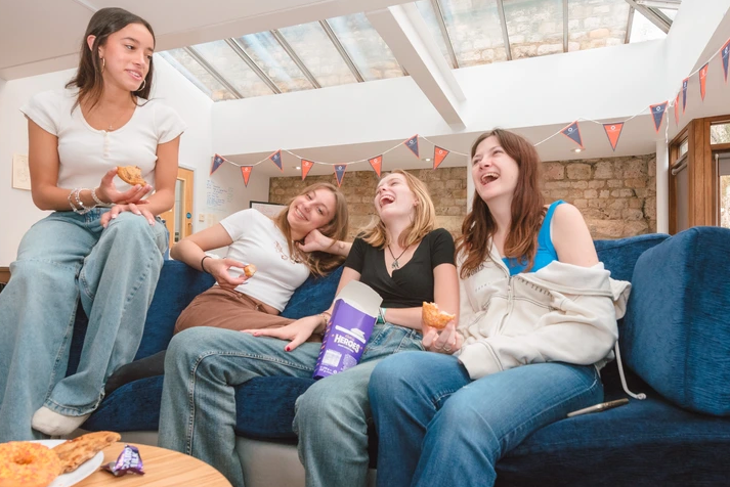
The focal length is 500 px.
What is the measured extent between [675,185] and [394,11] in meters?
4.49

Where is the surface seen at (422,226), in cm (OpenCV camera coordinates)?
(20, -6, 169)

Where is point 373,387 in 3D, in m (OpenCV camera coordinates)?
(0.02, 0.32, 1.10)

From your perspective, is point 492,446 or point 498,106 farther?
point 498,106

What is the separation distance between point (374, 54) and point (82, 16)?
11.4 ft

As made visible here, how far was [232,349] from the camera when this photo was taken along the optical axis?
4.42 feet

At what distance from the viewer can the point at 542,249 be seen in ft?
4.49

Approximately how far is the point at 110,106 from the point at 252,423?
1151 mm

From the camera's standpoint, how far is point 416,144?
660 cm

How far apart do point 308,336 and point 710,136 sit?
222 inches

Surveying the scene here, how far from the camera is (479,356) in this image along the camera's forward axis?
1200 mm

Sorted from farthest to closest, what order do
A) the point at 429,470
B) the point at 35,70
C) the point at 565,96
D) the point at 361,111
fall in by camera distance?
the point at 361,111
the point at 565,96
the point at 35,70
the point at 429,470

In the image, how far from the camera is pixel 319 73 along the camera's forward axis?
7.01 metres

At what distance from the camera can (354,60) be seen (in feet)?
21.8

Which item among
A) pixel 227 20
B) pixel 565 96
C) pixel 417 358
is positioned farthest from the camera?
pixel 565 96

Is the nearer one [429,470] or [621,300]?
[429,470]

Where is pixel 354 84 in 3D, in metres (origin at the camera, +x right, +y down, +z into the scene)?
(-0.12, -2.19, 6.93)

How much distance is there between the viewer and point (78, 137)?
166 cm

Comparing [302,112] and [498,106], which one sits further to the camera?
[302,112]

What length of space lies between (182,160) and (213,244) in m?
5.62

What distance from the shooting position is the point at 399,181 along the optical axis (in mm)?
1740

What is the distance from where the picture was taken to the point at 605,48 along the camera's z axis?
559 centimetres

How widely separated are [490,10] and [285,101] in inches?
126
